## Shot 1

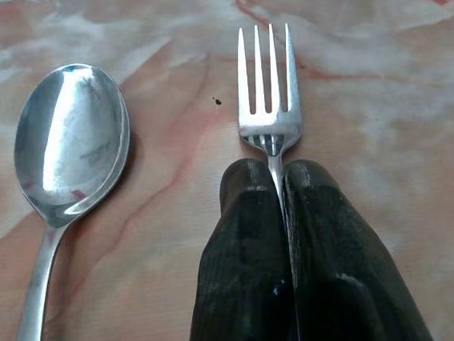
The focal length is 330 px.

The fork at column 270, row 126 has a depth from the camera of 131 mm.
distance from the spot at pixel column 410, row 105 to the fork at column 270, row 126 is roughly 59 mm
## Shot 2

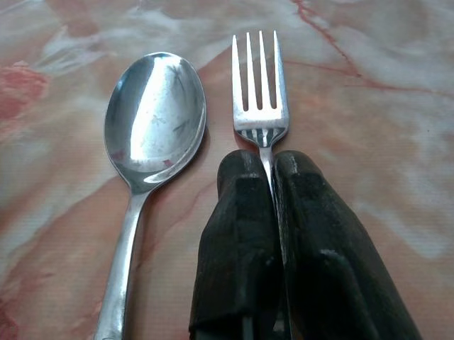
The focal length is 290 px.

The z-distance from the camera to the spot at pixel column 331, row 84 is 141 mm.
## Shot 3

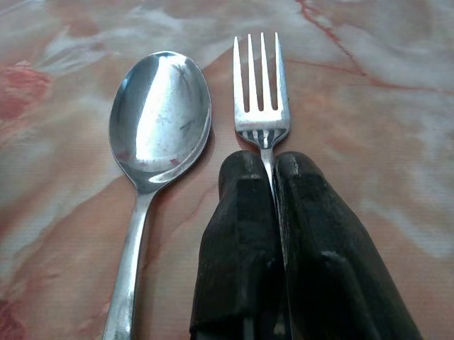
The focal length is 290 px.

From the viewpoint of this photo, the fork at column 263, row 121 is 131 mm away.
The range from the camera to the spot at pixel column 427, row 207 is 104 mm.
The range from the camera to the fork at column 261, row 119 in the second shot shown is 127 mm.
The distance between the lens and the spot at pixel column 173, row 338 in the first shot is 89 mm.
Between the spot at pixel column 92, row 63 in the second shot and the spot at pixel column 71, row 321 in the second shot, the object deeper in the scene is the spot at pixel column 92, row 63 in the second shot.
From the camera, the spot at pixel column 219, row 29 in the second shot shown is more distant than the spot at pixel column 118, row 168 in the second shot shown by 64 mm.
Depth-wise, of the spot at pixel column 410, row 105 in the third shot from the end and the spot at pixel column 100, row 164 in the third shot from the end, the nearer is the spot at pixel column 100, row 164 in the third shot from the end.
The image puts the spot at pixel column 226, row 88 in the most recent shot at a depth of 143 mm.
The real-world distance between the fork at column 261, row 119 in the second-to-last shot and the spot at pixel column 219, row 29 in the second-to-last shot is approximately 81 mm.
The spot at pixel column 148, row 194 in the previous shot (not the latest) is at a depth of 104 mm.
